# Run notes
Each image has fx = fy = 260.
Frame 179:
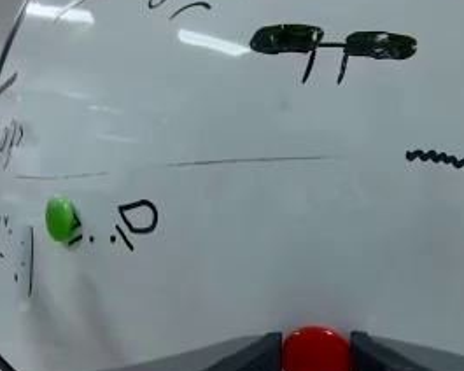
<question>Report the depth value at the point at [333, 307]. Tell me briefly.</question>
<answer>Roughly 0.095 m.</answer>
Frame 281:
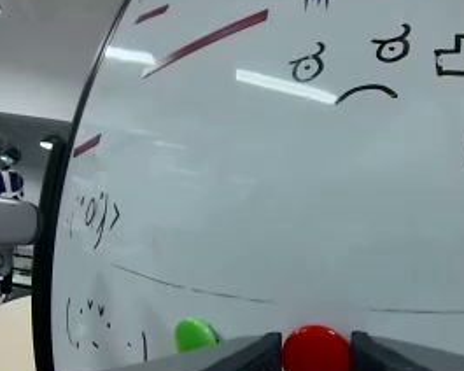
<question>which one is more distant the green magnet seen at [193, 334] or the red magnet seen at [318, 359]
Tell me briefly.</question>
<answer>The green magnet sits farther back.</answer>
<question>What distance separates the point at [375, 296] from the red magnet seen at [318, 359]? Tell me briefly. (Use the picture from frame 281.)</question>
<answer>Looks like 0.037 m.</answer>
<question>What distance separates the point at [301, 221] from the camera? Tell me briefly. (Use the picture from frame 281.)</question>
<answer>Depth: 0.116 m.</answer>
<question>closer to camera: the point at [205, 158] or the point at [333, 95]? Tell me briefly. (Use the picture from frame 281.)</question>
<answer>The point at [333, 95], by the look of it.</answer>
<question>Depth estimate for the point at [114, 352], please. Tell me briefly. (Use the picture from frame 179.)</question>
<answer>I'd estimate 0.149 m.</answer>
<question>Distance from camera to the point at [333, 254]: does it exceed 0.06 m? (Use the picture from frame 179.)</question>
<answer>yes</answer>
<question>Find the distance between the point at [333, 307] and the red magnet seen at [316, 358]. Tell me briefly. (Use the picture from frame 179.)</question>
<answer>Approximately 0.025 m.</answer>
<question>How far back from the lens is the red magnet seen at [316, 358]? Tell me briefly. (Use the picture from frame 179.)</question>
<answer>About 0.095 m from the camera.</answer>
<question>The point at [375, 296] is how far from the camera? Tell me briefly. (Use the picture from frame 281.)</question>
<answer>It's 0.088 m away.</answer>
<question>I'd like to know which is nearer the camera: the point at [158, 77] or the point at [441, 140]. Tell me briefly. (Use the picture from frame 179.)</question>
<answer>the point at [441, 140]</answer>
